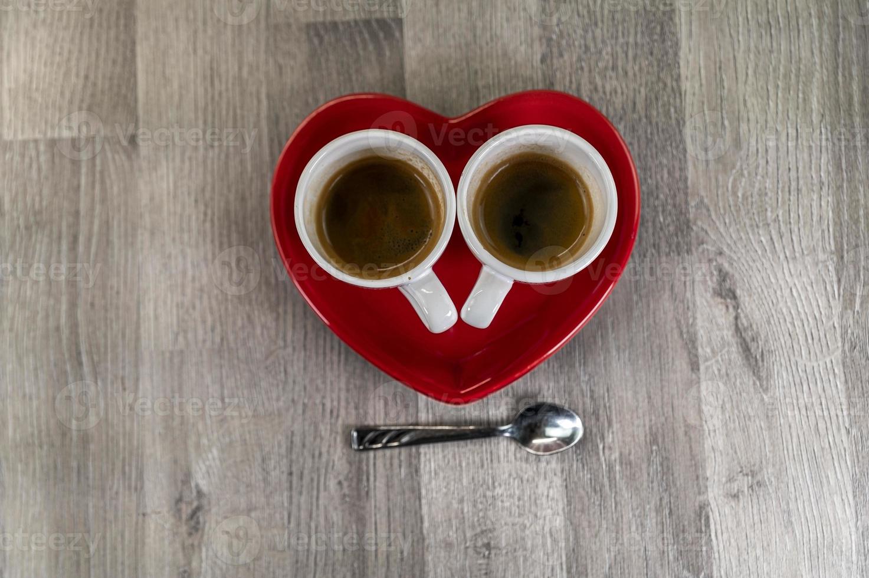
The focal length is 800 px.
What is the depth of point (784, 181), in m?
0.395
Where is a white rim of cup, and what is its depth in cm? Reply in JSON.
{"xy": [554, 272], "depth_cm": 32.5}
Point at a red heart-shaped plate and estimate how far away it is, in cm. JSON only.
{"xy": [456, 268], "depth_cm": 37.5}
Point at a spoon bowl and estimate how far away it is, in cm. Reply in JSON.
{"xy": [546, 429], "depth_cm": 38.4}
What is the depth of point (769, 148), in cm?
39.6
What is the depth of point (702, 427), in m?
0.389
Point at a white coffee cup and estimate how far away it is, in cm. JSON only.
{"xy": [429, 168], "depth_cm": 34.8}
